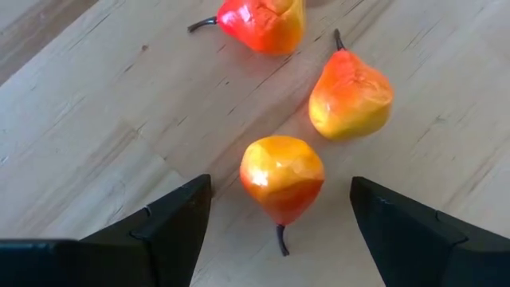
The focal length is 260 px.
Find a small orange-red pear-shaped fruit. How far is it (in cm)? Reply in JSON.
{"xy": [282, 168], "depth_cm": 8.7}
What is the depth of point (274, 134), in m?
0.113
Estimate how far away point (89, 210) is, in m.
0.107
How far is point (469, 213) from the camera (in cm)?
11.5
